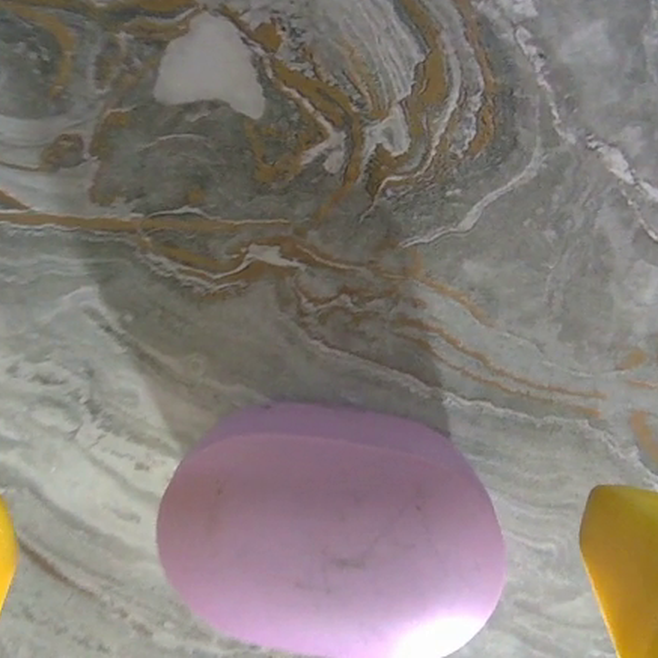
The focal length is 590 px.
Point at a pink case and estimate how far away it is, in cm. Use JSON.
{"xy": [332, 526], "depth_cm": 9.6}
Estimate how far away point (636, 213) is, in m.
0.108
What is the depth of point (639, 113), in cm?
10.5
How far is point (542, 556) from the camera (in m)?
0.120
